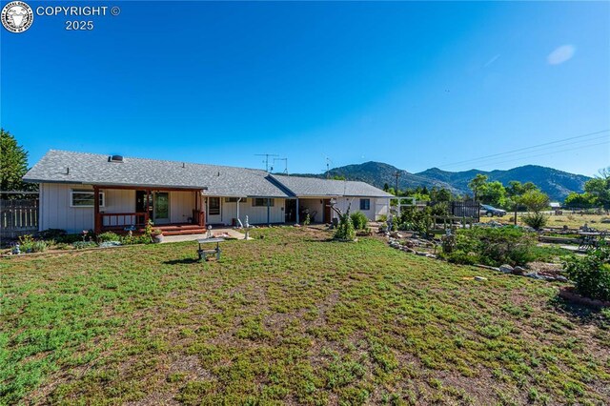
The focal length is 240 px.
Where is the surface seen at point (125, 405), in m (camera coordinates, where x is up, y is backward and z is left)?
(-2.16, -2.56, 1.92)

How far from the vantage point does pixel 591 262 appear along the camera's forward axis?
5.31 meters

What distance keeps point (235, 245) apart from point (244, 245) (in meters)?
0.41

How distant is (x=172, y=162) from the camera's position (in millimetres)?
19109

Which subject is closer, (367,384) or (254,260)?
(367,384)

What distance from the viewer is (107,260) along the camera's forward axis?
843 cm

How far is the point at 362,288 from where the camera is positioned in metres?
6.16

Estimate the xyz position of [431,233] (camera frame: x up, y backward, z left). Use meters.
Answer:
(-1.83, -14.62, -7.70)

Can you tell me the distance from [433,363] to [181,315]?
14.1ft

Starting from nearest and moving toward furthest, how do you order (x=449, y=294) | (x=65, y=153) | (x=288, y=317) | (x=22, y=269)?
1. (x=288, y=317)
2. (x=449, y=294)
3. (x=22, y=269)
4. (x=65, y=153)

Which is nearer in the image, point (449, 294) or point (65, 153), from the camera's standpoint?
point (449, 294)

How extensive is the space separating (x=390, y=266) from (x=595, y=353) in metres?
4.82

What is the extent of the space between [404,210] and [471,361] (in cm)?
1707

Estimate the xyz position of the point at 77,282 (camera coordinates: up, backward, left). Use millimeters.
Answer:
(-2051, -6184, 5858)

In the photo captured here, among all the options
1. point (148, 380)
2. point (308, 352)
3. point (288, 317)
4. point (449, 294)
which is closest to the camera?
point (148, 380)

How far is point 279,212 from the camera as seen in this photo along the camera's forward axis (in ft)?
69.3

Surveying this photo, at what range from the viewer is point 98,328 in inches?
159

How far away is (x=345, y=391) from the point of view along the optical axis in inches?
111

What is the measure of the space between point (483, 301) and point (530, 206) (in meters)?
21.8

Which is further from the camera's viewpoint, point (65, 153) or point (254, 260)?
point (65, 153)

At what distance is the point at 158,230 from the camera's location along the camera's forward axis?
1290 centimetres

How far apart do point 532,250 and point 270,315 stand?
11535mm

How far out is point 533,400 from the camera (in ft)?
8.95
